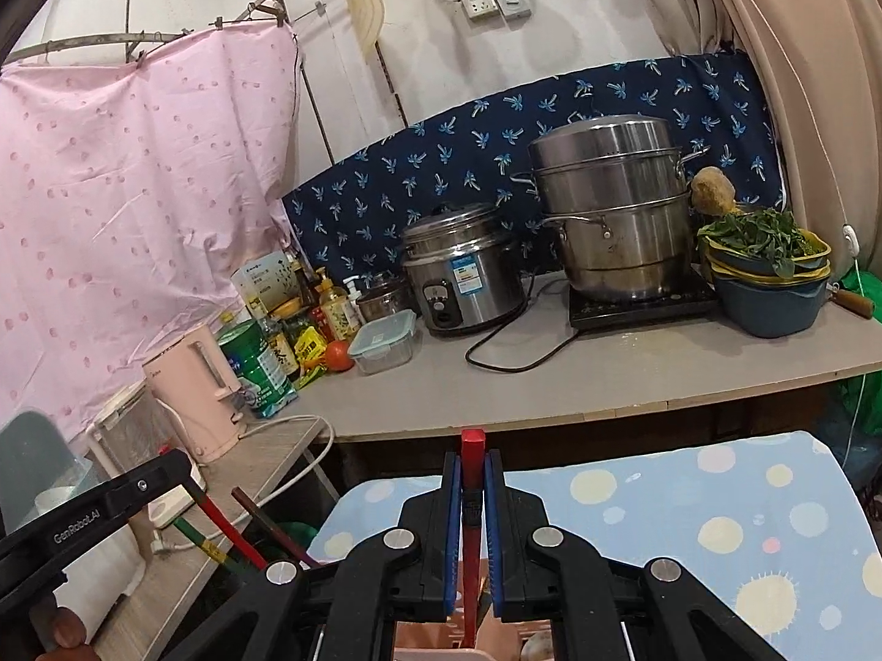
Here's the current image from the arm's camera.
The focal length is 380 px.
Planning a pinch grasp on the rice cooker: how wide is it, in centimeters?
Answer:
For the rice cooker, the width is 23.8cm.
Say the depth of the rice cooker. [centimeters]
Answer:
The rice cooker appears at a camera distance of 74.5cm.
